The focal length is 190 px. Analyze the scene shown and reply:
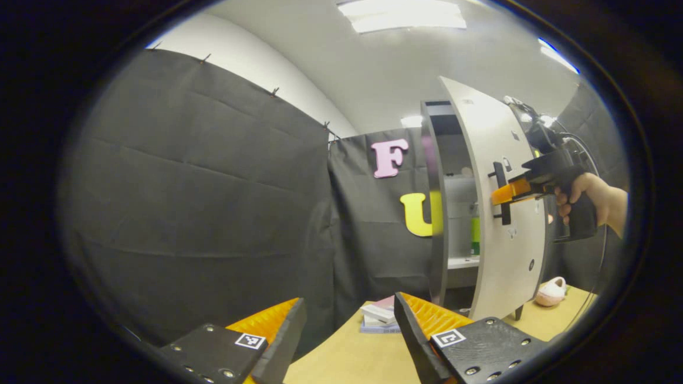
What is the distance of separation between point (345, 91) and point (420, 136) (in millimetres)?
1740

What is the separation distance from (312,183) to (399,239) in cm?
71.3

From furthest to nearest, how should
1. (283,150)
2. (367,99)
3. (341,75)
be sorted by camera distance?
(367,99)
(341,75)
(283,150)

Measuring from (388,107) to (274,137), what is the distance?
7.943 feet

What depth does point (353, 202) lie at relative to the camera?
130.3 centimetres

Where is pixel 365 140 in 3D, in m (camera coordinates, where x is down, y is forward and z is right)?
(-0.488, 1.511, 0.198)

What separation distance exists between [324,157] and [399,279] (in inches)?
45.40

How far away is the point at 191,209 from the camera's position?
0.543 meters

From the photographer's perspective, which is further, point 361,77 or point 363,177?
point 361,77

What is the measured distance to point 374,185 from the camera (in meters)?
1.312

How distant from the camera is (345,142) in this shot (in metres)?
1.569

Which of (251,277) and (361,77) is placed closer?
(251,277)

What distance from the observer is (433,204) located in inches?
27.20

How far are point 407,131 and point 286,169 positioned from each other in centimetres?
100.1

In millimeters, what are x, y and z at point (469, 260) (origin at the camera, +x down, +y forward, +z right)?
(256, 483, 430)

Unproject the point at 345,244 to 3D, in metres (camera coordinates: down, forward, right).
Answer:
(0.394, 1.200, 0.025)

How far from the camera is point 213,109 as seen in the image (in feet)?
2.149

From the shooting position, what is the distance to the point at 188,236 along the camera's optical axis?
1.647 feet

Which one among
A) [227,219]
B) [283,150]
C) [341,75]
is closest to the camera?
[227,219]

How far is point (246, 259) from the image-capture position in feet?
2.308

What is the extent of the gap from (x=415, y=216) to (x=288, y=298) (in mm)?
932

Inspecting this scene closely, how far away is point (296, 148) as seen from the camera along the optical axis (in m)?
1.185

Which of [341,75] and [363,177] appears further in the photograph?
[341,75]
